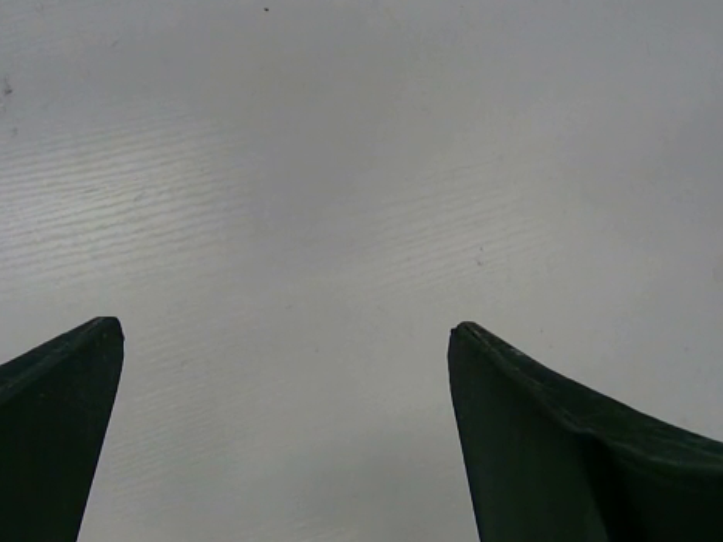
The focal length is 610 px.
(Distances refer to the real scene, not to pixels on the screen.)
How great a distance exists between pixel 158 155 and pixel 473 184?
170mm

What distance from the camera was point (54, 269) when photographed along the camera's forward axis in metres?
0.286

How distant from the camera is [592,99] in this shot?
35.9cm

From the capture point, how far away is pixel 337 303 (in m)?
0.316

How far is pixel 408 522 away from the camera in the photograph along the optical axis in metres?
0.314

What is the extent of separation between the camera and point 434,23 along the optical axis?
0.342m

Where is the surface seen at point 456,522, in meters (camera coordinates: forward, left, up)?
(0.320, -0.049, -0.131)

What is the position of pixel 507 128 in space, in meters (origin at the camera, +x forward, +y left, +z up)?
(0.346, -0.081, 0.080)

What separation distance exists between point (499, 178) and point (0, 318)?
0.270 meters

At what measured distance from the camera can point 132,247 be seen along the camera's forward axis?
0.968ft

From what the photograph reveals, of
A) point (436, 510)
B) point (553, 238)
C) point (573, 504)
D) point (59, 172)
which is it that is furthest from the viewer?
point (553, 238)

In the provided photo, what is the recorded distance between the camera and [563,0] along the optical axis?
361mm

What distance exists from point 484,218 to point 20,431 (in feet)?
0.916

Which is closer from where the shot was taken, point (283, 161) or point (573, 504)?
point (573, 504)

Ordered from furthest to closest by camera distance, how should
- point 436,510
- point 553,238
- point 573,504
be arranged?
point 553,238 → point 436,510 → point 573,504

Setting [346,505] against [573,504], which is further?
[346,505]

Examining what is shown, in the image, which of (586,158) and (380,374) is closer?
(380,374)

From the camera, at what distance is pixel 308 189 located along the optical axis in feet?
1.042

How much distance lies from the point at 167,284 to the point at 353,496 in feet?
0.469

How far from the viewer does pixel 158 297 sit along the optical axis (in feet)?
0.971

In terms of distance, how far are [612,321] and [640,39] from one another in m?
0.169

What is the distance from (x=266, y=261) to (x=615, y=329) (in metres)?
0.197

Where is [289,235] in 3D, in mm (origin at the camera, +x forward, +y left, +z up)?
(313, 38, 19)
